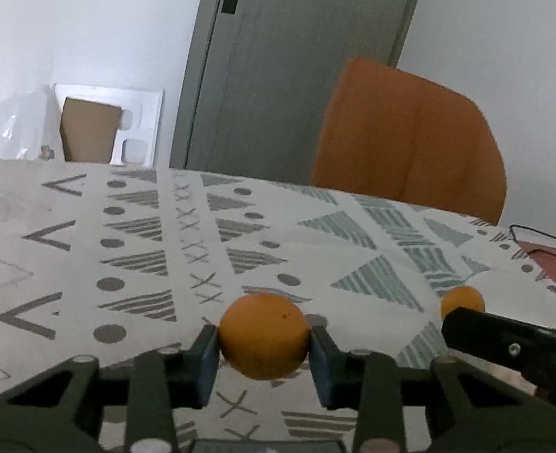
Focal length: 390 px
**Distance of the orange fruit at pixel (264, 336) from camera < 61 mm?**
no

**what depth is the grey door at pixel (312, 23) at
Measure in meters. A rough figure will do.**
1.40 m

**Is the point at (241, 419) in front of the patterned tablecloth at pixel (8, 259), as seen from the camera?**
yes

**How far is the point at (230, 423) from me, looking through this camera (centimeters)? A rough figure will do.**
17 cm

